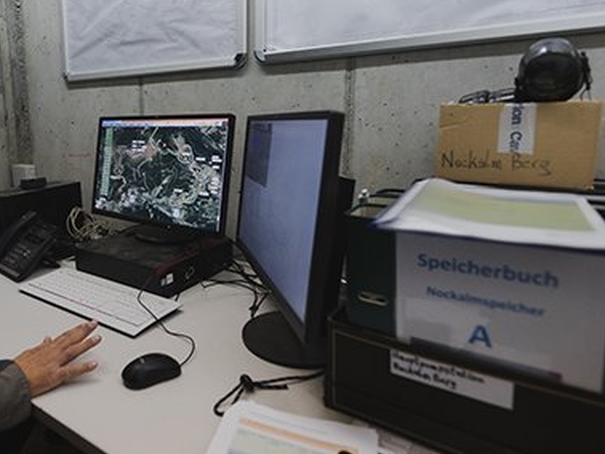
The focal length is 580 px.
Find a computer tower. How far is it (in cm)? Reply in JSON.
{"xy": [154, 261], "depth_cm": 133.9}
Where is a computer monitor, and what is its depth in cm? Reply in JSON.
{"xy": [295, 230], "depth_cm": 92.9}
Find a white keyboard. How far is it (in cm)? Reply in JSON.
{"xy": [100, 299], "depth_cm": 128.2}
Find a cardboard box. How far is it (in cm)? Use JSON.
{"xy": [495, 413], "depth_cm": 72.7}
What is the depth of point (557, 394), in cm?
68.2
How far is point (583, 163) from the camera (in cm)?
93.0
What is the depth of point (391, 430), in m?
0.816
